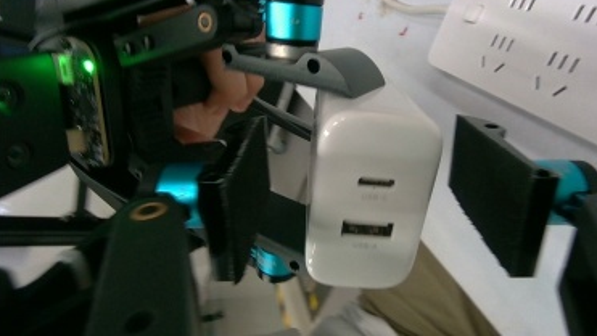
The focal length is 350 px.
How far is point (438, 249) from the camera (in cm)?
27.4
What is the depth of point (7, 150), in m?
0.094
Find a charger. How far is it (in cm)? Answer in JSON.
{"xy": [377, 142], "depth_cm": 6.2}
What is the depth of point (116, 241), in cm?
7.1
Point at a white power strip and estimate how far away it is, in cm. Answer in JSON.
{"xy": [552, 37], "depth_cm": 19.0}
